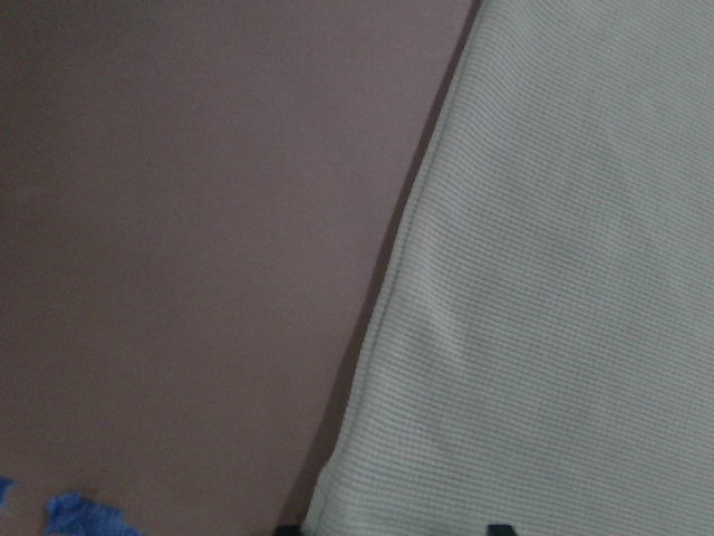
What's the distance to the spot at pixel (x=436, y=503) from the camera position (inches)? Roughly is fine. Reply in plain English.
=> Its depth is about 7 inches.
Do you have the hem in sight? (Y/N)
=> Y
